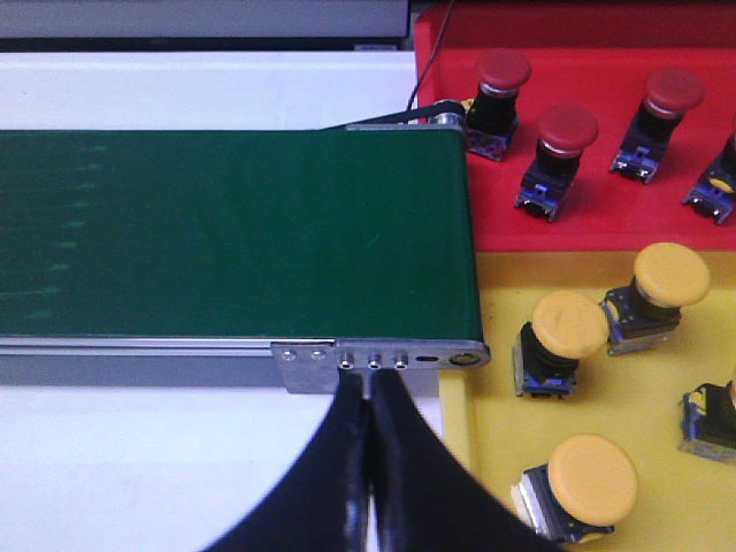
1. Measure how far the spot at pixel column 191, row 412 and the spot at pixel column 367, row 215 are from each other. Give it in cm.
15.9
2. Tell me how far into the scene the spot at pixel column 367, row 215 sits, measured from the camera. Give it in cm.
33.2
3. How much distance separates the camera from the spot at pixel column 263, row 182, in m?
0.347
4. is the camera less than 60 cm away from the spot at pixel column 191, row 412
Yes.
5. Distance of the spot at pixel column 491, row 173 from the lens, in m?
0.436
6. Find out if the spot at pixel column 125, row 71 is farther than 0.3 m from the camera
Yes.
